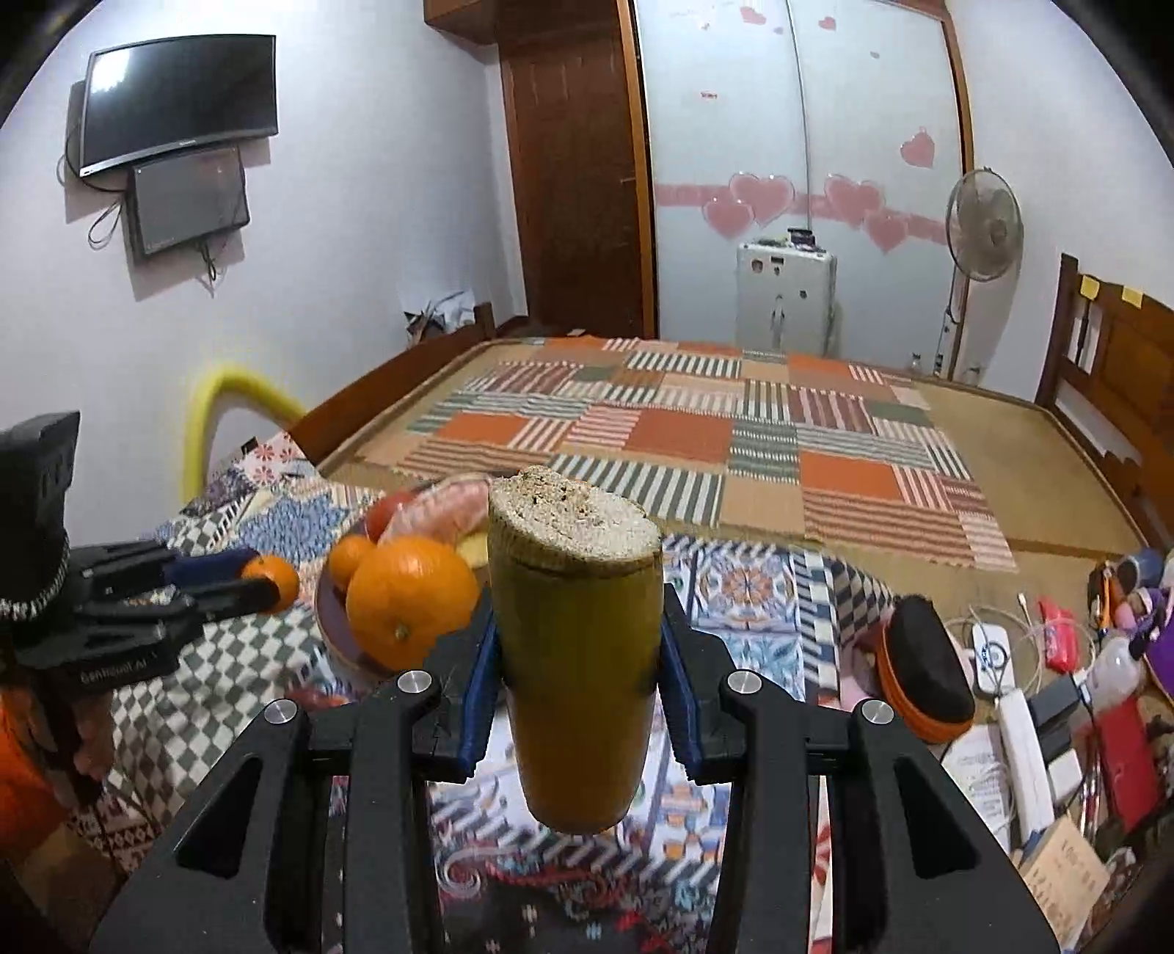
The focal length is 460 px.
If the long yellow-green fruit located at 577,581 is ranked as less distant from the camera than the orange located at 413,591, is that ranking wrong or correct?
Correct.
If the camera may only move in a straight line, which of the orange located at 413,591 or the long yellow-green fruit located at 577,581 is the longer trip to bump?
The orange.
